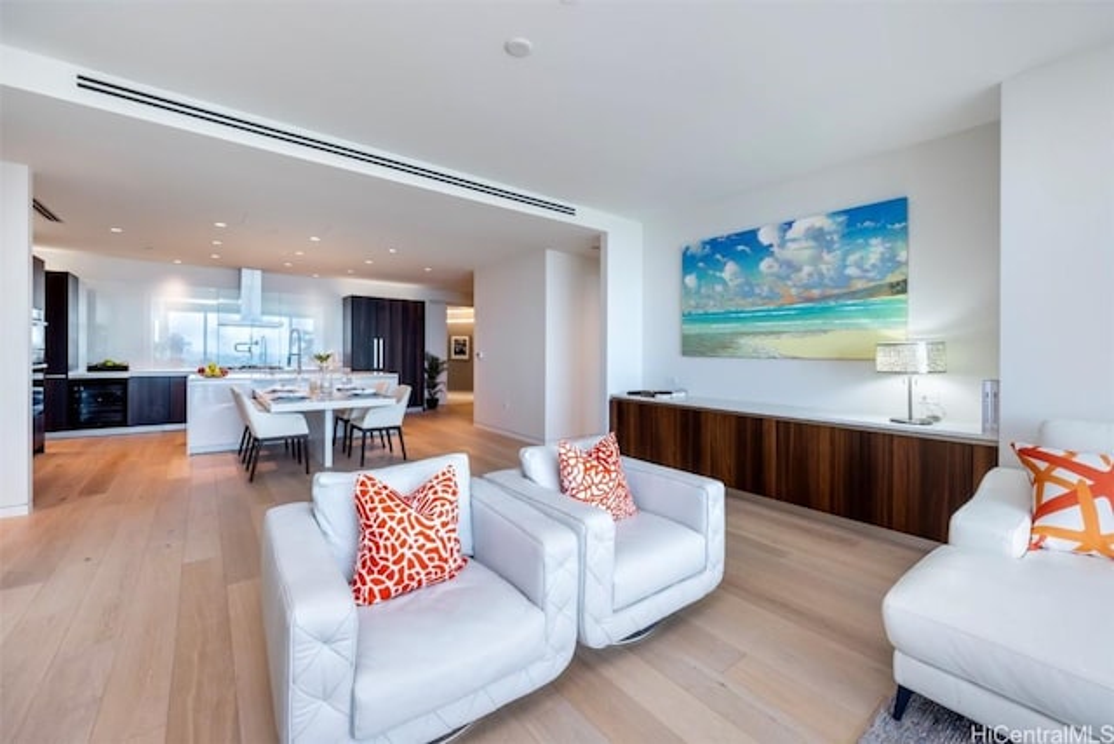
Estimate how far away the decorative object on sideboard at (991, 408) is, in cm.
280.5
